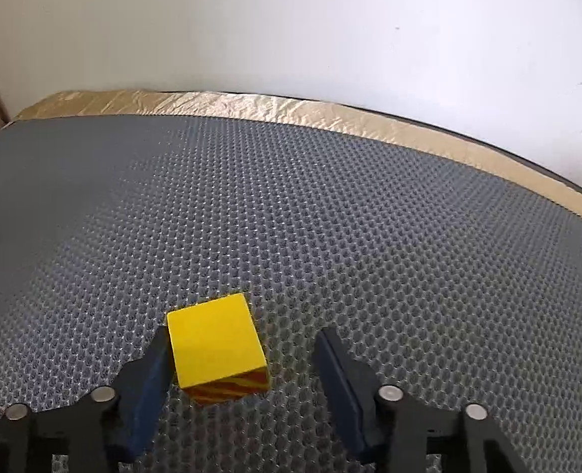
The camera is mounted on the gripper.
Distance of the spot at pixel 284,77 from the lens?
323 mm
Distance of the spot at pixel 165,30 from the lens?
294 mm
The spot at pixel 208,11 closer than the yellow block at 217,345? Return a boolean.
false
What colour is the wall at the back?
White or pale grey
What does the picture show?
A yellow block with a red-striped side sits near the dark fingers of a gripper on a dark grey textured surface, with a tan strip along its far edge and a pale wall behind.
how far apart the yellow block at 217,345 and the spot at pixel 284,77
311 mm
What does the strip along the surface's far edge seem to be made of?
Shiny tan tape
